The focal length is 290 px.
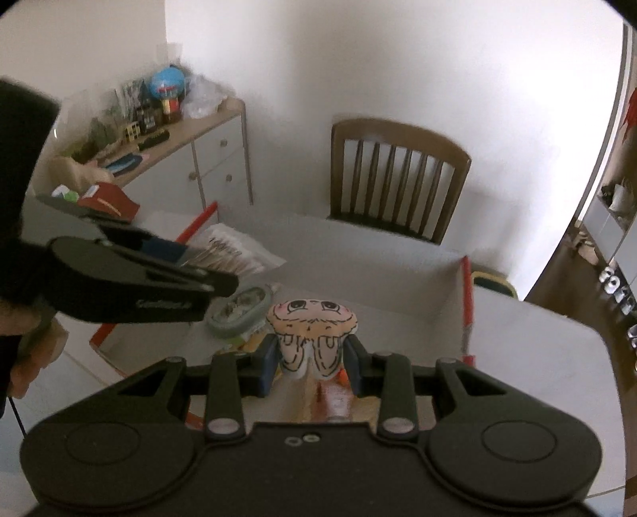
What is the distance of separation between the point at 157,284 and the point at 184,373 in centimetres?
4.9

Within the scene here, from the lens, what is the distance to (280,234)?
0.320 metres

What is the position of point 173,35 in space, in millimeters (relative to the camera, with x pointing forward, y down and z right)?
(784, -922, -541)

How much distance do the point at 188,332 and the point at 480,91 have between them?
96.8 centimetres

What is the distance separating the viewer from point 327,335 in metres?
0.138

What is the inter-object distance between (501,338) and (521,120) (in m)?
0.784

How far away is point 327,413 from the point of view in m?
0.215

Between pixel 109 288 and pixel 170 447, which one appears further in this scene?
pixel 109 288

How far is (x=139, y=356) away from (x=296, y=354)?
0.597 feet

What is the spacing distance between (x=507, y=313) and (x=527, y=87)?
0.771 meters

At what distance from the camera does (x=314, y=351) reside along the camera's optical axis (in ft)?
0.449

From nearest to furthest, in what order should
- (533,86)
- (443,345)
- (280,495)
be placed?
(280,495), (443,345), (533,86)

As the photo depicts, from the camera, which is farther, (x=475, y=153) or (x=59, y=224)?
(x=475, y=153)

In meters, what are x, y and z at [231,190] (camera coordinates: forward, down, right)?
(1.038, -0.301, -0.298)

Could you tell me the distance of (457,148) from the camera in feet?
2.482

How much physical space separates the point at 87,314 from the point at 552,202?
1219 mm

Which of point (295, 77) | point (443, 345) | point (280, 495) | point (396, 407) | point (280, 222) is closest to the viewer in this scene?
point (280, 495)

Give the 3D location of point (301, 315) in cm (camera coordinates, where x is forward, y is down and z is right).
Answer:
(14.9, 2.2, -0.5)

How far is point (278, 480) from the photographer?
42 millimetres

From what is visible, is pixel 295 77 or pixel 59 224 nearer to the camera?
pixel 59 224

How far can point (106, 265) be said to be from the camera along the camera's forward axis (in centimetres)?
10.2

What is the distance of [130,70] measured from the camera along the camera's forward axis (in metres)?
0.719

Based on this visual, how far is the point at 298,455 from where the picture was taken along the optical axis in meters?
0.049
